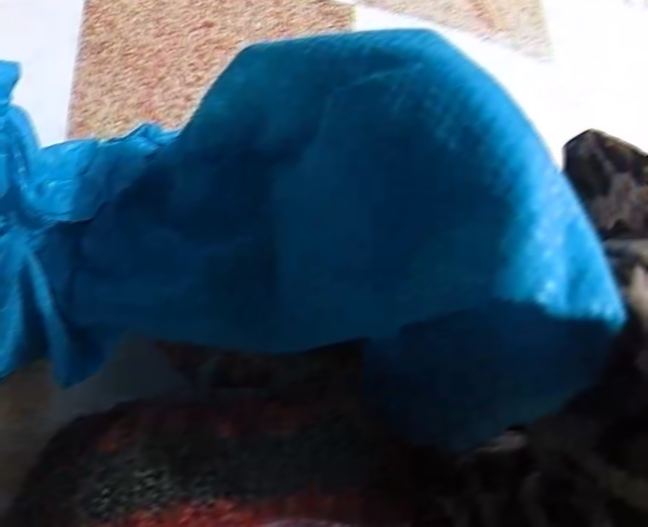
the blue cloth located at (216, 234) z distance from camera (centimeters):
6.8
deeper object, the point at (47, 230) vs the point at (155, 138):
point at (155, 138)
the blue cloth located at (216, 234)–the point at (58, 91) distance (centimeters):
6.5
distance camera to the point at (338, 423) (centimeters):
6.6
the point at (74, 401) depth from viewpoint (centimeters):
9.1
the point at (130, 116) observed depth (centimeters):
10.2
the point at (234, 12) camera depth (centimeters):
11.1
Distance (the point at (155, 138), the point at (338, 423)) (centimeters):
6.1
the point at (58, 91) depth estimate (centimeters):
9.8
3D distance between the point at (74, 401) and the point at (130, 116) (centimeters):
6.4
